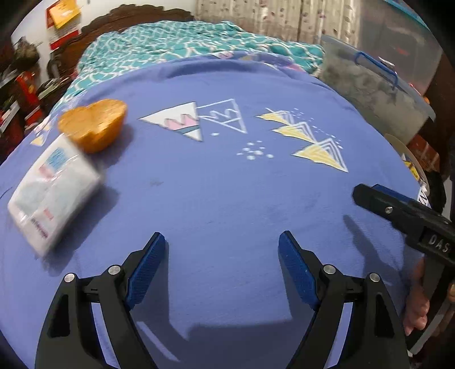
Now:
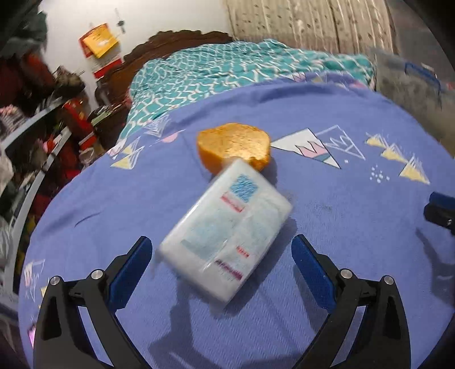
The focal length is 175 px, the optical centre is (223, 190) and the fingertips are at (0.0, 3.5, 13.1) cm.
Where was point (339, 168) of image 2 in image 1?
[201, 141]
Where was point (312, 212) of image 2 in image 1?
[138, 186]
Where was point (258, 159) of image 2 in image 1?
[96, 133]
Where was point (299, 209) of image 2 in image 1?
[129, 182]
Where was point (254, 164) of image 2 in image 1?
[90, 138]
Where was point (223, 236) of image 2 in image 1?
[37, 199]
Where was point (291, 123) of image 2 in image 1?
[180, 96]
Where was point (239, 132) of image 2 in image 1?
[111, 107]
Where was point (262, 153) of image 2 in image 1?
[103, 128]
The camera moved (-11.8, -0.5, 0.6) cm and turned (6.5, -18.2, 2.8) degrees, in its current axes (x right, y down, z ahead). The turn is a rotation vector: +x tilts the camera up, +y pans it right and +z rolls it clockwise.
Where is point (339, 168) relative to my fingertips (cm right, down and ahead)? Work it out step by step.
In image 1: (201, 141)
Lens distortion: too large to triangulate
Depth ≈ 19.1 cm
Right of the camera ≈ 15.3 cm
Down from the camera ≈ -2.9 cm
Offset = (right, down, depth) - fingertips = (15.3, -2.9, 19.1) - (0.0, 3.5, 13.1) = (15.3, -6.4, 6.0) cm
Would the fingertips close on that exact spot? no
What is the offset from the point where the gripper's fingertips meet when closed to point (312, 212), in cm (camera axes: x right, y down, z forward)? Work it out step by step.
In image 1: (138, 186)
Lens distortion: too large to triangulate
Depth ≈ 16.1 cm
Right of the camera ≈ 9.1 cm
Down from the camera ≈ 2.2 cm
Offset = (right, down, depth) - fingertips = (9.1, 2.2, 16.1) - (0.0, 3.5, 13.1) = (9.1, -1.3, 3.0) cm
Would the fingertips close on that exact spot? no
